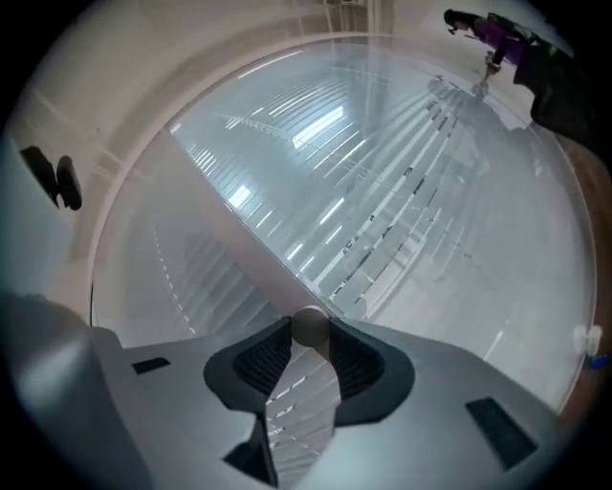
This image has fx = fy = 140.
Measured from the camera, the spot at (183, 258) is eighteen centimetres away.
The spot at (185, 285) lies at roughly seventeen centimetres from the camera.
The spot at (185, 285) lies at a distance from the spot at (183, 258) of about four centimetres.
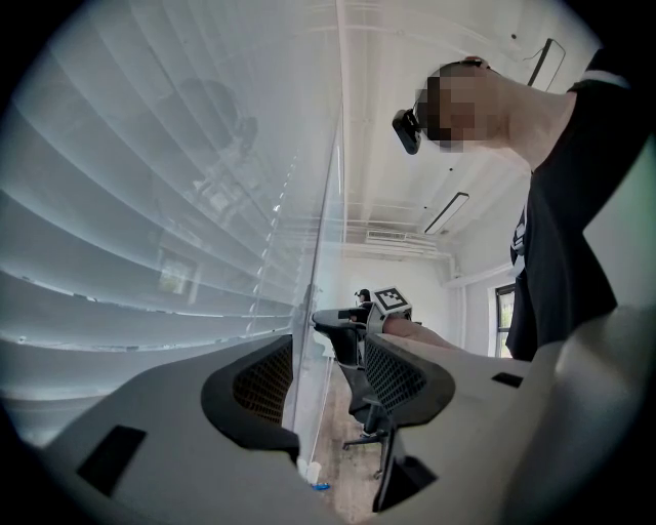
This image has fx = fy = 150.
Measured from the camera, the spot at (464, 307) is two hundred seventy-seven centimetres away.
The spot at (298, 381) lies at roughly twenty-six centimetres from the camera.
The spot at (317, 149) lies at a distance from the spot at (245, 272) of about thirty-three centimetres.
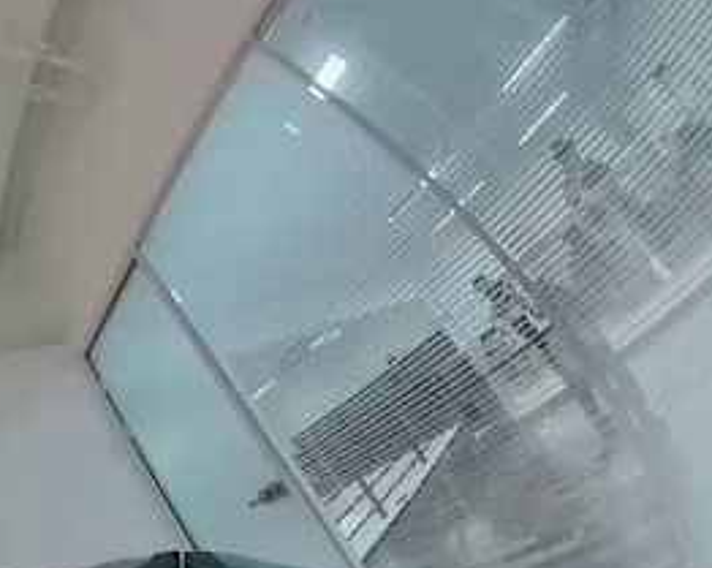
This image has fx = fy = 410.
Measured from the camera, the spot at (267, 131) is one hundred thirty-seven centimetres away.
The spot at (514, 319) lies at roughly one hundred thirteen centimetres from the camera.
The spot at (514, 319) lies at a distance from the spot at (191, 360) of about one hundred twenty-two centimetres.
